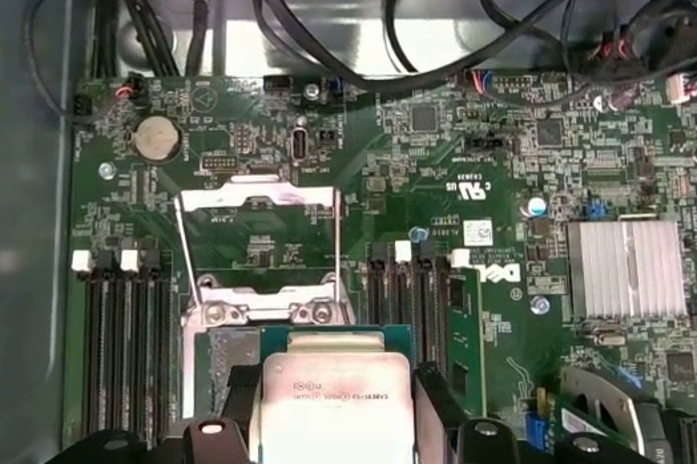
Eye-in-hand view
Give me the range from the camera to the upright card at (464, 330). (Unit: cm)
Roughly 21.1 centimetres.

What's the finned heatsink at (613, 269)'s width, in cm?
Roughly 4.7 centimetres.

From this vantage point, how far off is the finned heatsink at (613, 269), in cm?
Roughly 22.6 centimetres.

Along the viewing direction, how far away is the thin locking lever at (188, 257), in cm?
Roughly 22.9 centimetres.

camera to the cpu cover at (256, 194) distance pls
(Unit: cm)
Roughly 23.8 centimetres.

